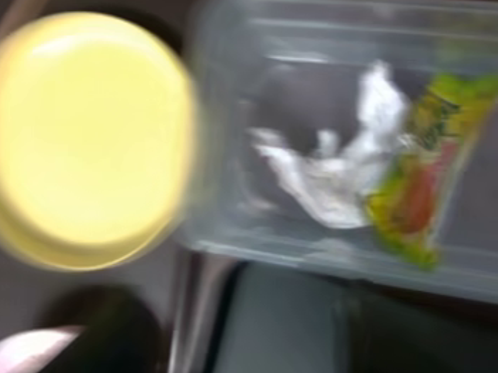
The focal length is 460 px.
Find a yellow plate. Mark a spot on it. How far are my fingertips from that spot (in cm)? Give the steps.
Where the fingertips would meet: at (231, 321), depth ≈ 9.5 cm
Yellow plate: at (74, 156), depth ≈ 35.3 cm
Ahead = object depth - fingertip depth = 35.3 - 9.5 = 25.8 cm
Right of the fingertips ≈ -12.1 cm
Down from the fingertips ≈ -3.2 cm
Straight-line distance = √(ahead² + right² + down²) = √(25.8² + (-12.1)² + (-3.2)²) = 28.7 cm
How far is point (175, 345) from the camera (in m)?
0.334
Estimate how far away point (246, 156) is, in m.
0.325
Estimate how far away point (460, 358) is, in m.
0.300
